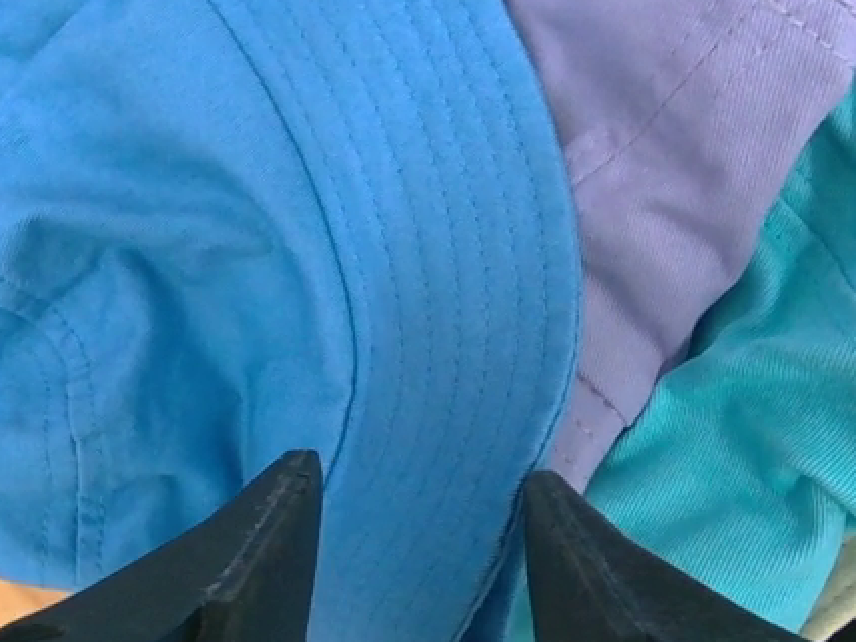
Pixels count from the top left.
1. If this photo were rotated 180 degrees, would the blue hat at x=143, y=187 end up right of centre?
Yes.
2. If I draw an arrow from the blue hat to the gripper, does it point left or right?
Right.
